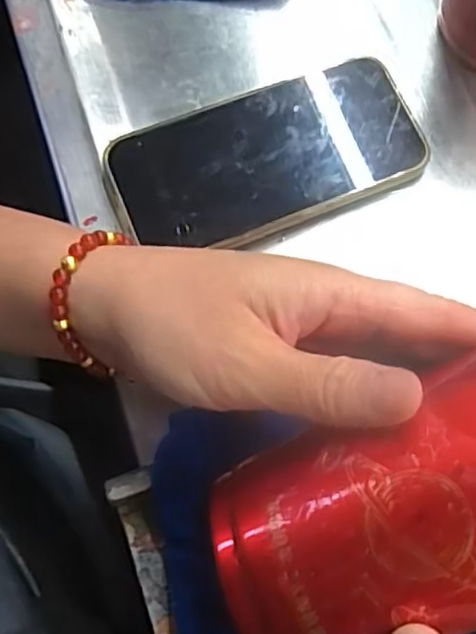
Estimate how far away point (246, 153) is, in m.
0.32
